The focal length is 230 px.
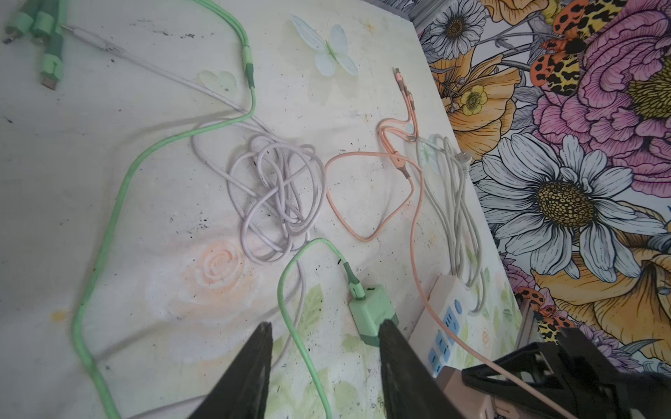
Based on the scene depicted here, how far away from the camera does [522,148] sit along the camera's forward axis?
21.08 inches

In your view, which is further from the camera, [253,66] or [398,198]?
[398,198]

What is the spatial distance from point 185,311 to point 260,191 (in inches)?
4.25

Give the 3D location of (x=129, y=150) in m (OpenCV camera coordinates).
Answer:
(-0.144, -0.035, 0.171)

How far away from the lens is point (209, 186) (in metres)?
0.20

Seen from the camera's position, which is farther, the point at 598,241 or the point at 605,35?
the point at 598,241

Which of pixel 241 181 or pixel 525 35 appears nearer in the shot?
pixel 241 181

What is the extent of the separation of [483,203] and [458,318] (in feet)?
1.32

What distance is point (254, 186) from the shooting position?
0.733 feet

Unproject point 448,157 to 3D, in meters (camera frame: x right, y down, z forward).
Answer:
(0.237, -0.080, 0.458)

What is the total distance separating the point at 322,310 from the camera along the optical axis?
235mm

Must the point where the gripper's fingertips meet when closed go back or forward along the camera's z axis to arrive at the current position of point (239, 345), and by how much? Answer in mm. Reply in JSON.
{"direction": "forward", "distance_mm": 90}

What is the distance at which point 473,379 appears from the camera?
0.721 feet

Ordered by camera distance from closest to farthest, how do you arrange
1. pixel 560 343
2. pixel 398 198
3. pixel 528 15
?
pixel 560 343
pixel 398 198
pixel 528 15

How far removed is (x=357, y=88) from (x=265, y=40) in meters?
0.15

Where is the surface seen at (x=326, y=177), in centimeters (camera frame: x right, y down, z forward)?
(0.0, -2.7, 28.0)

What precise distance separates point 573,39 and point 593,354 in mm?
540

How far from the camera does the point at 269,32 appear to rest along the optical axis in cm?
28.0

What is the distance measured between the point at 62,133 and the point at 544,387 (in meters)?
0.39

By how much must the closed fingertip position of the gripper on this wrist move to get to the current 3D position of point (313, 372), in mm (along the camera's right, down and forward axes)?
(-11, 89, 113)

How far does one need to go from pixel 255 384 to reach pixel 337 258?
19.2cm

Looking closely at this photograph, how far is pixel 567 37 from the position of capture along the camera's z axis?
44.8 centimetres

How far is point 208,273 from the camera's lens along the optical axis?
0.600 ft

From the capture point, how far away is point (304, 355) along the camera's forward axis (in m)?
0.20

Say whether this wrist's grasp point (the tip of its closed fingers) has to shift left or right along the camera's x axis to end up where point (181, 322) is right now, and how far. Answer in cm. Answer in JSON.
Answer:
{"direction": "left", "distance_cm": 10.2}

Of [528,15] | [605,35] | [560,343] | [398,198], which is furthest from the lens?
[528,15]

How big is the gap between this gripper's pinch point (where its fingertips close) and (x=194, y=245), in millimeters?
135
